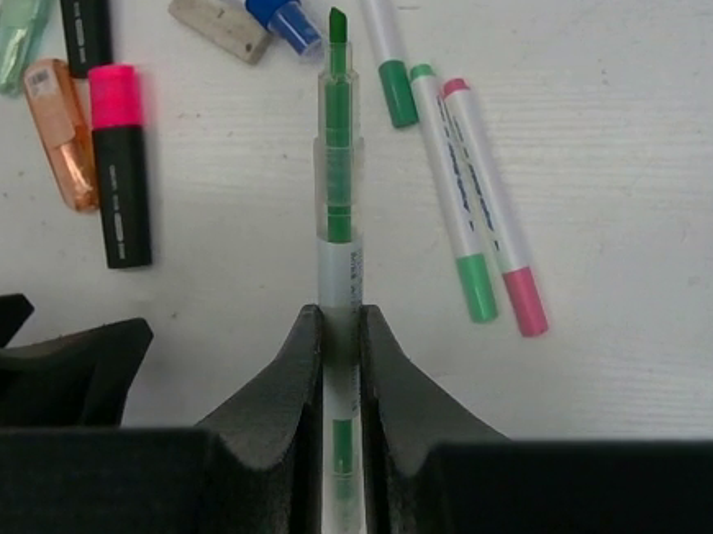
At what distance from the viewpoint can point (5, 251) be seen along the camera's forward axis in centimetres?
35.6

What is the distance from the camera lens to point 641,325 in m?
0.286

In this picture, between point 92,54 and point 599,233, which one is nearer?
point 599,233

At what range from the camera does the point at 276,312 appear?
12.67 inches

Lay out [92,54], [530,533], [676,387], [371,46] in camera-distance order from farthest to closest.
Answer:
[92,54] → [371,46] → [676,387] → [530,533]

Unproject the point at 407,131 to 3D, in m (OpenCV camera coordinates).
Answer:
(0.024, -0.065, 0.307)

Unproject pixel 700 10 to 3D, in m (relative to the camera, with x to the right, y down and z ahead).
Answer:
(0.152, -0.113, 0.278)

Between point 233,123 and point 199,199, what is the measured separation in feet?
0.140

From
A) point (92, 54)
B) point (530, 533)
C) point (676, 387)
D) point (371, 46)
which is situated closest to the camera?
point (530, 533)

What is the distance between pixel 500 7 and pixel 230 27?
0.132 metres

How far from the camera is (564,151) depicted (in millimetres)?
291

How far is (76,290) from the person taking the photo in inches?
13.63

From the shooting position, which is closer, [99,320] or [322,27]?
[322,27]

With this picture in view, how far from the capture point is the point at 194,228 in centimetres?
33.1

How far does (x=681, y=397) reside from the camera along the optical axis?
28.2 cm

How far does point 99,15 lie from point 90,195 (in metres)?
0.095

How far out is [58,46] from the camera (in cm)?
34.8

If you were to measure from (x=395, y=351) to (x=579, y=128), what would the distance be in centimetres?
21.1

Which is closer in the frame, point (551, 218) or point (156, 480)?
point (156, 480)

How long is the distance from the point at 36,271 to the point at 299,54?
0.610 feet

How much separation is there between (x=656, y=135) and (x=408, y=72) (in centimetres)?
11.6

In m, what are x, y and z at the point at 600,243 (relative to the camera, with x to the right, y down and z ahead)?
(0.109, -0.011, 0.289)

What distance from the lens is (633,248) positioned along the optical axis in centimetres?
28.6
